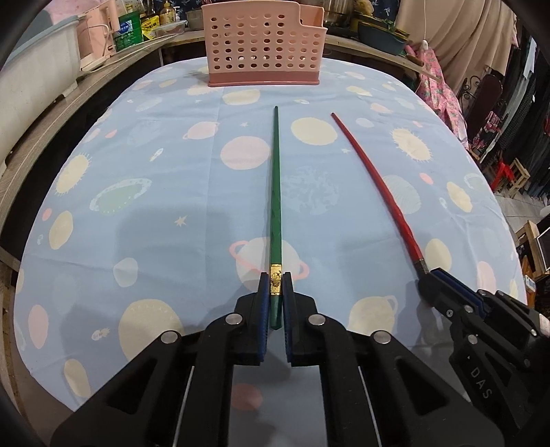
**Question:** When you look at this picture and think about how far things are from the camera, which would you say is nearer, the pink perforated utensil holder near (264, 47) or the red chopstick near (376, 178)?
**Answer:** the red chopstick

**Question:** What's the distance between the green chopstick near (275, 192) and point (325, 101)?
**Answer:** about 7.3 inches

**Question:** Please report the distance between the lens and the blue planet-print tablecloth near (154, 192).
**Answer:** about 6.4 inches

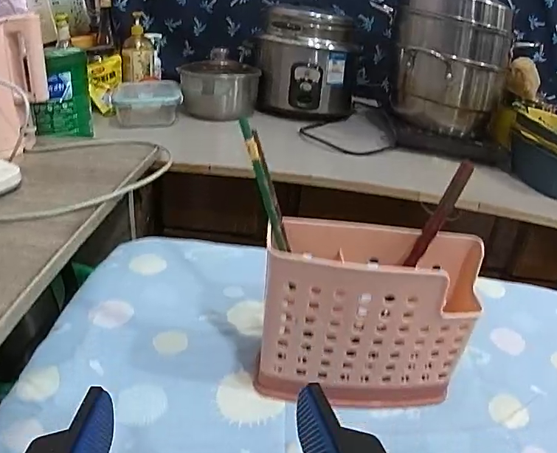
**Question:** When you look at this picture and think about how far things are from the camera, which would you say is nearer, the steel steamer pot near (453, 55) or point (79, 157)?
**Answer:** point (79, 157)

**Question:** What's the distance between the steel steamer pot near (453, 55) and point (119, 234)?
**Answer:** about 29.5 inches

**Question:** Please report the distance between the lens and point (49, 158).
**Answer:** about 26.3 inches

